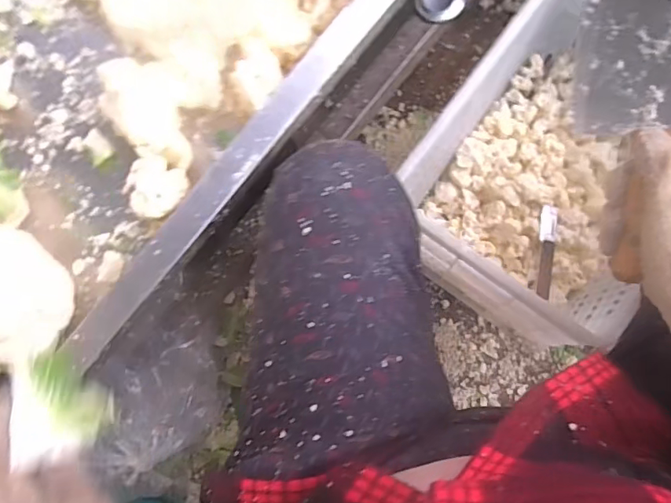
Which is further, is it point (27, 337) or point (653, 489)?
point (27, 337)

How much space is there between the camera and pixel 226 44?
572mm

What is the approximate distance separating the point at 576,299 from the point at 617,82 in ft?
1.604

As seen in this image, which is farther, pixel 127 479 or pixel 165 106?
pixel 127 479

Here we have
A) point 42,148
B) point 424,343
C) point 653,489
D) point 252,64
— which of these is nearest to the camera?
point 653,489

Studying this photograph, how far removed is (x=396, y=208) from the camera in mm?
456

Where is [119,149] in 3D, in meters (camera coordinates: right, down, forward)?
(-0.223, -0.101, 0.590)

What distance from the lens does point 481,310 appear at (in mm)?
864

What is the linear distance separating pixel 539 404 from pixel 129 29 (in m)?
0.553

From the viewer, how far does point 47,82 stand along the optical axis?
2.057 ft

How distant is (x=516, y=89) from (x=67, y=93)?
70.0 cm

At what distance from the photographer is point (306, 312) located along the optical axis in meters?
0.418

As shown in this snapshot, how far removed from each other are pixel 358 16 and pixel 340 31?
0.080 ft

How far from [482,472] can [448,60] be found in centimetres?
89.2

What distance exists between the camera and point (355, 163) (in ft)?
1.451

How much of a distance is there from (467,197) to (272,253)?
530 millimetres

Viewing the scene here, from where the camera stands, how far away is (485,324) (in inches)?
34.16

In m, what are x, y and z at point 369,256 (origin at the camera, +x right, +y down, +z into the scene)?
(0.031, 0.007, 0.429)

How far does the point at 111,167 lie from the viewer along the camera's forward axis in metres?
0.591

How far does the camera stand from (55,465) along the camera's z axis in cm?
37.2

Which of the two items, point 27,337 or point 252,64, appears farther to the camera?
point 252,64

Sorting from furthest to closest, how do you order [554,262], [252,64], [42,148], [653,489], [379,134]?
[379,134], [554,262], [42,148], [252,64], [653,489]

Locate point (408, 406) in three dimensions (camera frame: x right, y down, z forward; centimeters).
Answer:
(6.3, 13.2, 41.2)
